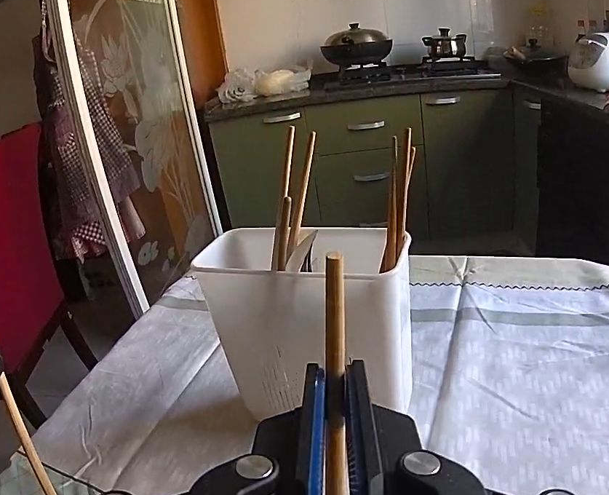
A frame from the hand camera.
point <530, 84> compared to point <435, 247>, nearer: point <530, 84>
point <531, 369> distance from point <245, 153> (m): 1.63
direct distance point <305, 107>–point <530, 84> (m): 0.89
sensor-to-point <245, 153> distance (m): 1.84
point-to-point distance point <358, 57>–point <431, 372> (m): 1.71
